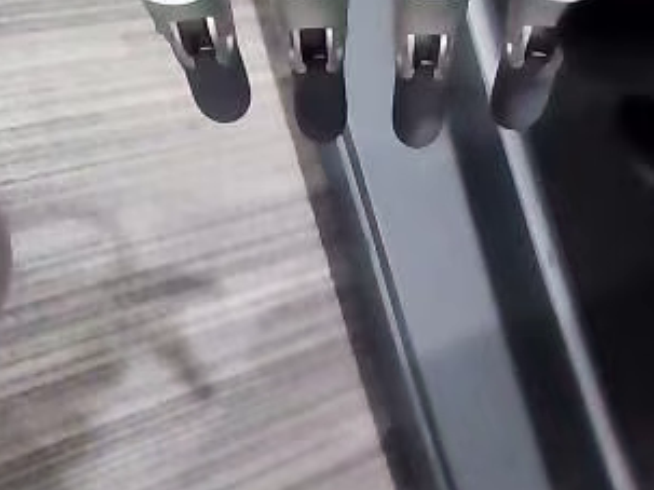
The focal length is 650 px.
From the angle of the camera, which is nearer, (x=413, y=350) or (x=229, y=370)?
(x=413, y=350)

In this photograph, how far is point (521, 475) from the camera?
1.795 ft

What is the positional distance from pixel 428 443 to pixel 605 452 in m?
0.17

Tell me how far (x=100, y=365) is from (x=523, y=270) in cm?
37.9

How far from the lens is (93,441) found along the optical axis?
1.938 ft

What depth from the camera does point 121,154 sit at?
2.010ft

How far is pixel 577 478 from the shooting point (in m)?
0.56

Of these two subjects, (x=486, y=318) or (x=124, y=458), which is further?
(x=124, y=458)

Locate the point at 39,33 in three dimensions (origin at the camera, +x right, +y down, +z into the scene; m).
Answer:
(-0.237, -0.175, 0.599)

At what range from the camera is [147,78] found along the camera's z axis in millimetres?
623

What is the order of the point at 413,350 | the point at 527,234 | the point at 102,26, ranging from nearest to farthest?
the point at 413,350 → the point at 527,234 → the point at 102,26

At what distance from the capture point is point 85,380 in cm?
59.2

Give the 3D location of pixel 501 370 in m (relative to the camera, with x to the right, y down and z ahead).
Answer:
(0.151, 0.108, 0.550)

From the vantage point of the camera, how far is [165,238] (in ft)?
2.03

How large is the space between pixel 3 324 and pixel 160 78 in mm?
251

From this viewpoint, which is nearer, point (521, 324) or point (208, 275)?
point (521, 324)

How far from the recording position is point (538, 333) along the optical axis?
564 mm

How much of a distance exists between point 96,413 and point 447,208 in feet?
1.16

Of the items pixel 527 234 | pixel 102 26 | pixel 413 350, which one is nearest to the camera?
pixel 413 350

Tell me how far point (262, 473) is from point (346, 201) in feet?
0.92

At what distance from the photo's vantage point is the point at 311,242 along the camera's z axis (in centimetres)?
66.1

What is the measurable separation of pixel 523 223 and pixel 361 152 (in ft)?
0.53

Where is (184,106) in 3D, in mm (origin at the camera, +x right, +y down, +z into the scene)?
(-127, -124, 632)
